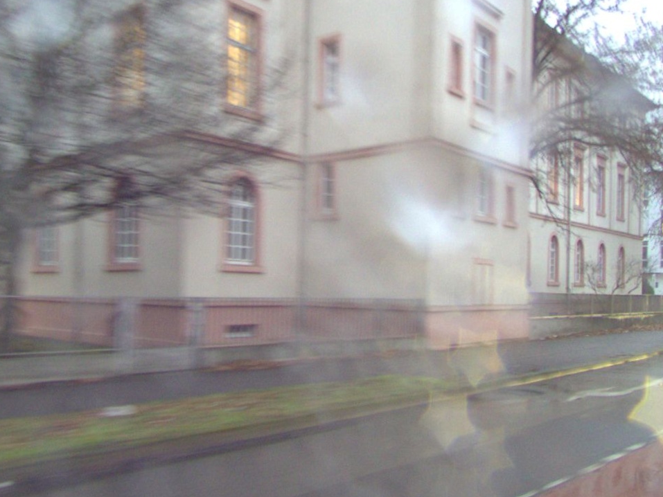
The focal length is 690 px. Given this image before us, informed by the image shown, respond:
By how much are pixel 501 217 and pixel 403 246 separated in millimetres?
3753

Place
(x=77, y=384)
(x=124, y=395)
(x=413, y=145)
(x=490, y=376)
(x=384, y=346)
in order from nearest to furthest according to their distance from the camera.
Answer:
(x=124, y=395), (x=77, y=384), (x=490, y=376), (x=384, y=346), (x=413, y=145)

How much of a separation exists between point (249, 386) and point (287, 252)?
8945 mm

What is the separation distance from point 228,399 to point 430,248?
9.16 meters

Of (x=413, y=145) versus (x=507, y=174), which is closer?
(x=413, y=145)

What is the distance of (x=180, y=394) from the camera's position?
877cm

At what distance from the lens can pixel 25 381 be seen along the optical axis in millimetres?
8870

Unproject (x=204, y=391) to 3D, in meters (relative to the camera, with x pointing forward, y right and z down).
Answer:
(8.88, -1.66, 1.81)

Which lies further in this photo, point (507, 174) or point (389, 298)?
point (507, 174)

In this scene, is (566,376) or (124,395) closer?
(124,395)

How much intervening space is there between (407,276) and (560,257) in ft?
67.5

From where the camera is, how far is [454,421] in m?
17.2

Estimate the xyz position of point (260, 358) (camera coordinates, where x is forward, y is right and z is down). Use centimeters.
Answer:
(1221, -128, 190)

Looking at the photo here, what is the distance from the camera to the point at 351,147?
17958 mm

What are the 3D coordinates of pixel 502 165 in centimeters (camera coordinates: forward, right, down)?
(1973, 447, -210)

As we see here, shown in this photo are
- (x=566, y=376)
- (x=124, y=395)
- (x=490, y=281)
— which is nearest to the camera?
(x=124, y=395)

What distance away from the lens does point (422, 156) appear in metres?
16.9

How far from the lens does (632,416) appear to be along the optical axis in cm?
940

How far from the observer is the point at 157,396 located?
8.56 m

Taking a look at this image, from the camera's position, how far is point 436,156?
16.8 meters

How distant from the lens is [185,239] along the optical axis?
50.7ft

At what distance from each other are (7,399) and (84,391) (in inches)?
44.3

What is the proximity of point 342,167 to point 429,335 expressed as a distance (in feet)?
15.6
